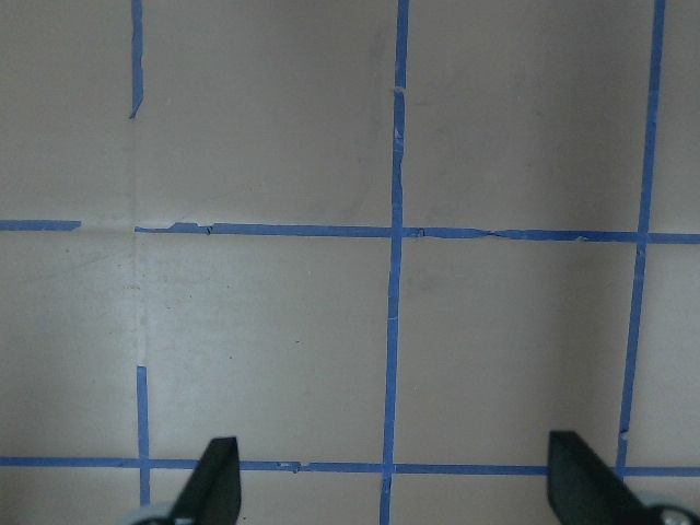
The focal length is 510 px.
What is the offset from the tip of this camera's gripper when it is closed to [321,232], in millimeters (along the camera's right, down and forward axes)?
(-42, -87, 331)

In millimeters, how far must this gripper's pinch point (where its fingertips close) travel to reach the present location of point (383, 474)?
395

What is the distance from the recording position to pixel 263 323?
1.646 feet

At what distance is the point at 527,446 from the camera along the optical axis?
0.518 metres

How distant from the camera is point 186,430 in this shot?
1.686ft

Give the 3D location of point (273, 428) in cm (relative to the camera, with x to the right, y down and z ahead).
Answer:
(-7.9, 16.7, 51.4)

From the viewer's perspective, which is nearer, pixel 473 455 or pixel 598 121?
pixel 598 121

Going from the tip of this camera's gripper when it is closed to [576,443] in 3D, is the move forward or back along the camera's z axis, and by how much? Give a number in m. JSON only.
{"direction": "back", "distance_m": 0.025}

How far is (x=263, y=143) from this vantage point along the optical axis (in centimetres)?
48.1

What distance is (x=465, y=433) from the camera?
51.6 cm

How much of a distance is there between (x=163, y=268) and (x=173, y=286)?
0.019 m

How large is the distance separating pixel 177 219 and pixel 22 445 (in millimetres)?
285

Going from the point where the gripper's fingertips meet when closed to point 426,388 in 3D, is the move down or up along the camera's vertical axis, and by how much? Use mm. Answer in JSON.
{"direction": "down", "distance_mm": 69}

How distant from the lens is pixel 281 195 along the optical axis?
1.598ft

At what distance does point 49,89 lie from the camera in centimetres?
47.4

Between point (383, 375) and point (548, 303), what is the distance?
178 mm

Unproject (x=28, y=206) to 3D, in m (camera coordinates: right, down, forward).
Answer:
(-0.310, -0.054, 0.487)

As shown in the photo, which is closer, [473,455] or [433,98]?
[433,98]

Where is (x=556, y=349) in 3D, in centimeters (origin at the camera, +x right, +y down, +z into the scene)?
(20.3, 8.7, 50.7)

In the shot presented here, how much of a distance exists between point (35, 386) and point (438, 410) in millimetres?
404

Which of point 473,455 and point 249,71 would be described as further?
point 473,455

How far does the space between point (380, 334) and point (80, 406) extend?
0.310m

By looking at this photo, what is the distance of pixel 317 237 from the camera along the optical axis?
1.614ft

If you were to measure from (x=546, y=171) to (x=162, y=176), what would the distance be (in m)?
0.366

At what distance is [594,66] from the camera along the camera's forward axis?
47.5cm
